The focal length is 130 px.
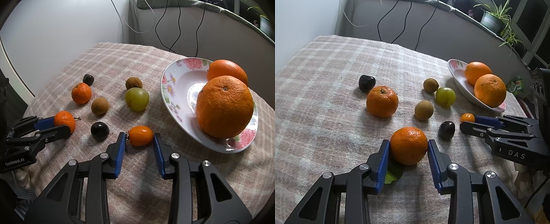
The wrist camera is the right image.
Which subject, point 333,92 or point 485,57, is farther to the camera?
point 485,57

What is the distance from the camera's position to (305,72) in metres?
0.150

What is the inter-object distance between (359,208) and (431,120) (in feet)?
0.488

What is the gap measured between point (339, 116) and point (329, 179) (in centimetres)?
8.8

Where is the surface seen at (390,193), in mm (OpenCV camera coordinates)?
(-20, 76, 98)

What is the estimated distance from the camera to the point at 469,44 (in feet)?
1.859

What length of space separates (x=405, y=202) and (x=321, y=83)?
0.189 metres

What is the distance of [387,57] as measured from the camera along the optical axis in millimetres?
253

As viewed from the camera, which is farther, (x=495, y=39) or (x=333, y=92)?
(x=495, y=39)

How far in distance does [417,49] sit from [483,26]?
404 mm

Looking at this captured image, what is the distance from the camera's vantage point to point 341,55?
0.209m

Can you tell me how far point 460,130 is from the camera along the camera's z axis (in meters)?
0.184

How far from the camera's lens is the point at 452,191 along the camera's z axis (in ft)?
0.217

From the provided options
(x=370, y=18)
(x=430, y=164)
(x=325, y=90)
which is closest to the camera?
(x=430, y=164)

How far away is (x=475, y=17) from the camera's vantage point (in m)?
0.934

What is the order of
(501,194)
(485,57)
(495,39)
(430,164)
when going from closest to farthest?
(501,194) → (430,164) → (495,39) → (485,57)

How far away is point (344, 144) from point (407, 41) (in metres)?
0.575

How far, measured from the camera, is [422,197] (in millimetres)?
105

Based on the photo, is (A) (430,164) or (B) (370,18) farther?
(B) (370,18)

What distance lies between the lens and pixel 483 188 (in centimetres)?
6.3

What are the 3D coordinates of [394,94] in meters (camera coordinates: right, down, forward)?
(-0.022, -0.020, 0.148)

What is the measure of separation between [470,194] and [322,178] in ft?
0.301

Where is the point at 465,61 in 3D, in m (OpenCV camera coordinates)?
(0.314, -0.298, 0.653)
